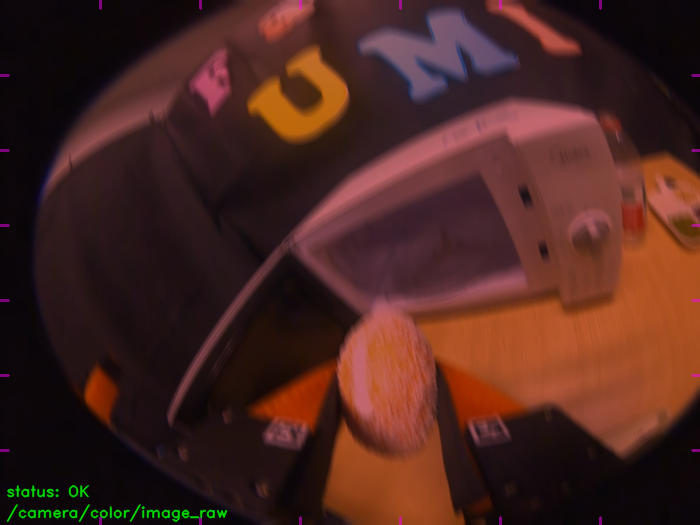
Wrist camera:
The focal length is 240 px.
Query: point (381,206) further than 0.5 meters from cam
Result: Nope
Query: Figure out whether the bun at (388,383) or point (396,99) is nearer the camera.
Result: bun at (388,383)
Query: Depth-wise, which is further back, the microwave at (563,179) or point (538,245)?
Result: point (538,245)
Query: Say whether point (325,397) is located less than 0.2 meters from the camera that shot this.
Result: Yep
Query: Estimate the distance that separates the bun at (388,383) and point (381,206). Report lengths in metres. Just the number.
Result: 0.189
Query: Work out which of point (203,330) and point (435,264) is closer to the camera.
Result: point (435,264)
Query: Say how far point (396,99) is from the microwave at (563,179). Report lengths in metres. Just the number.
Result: 0.531
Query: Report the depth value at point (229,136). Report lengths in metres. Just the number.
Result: 0.678
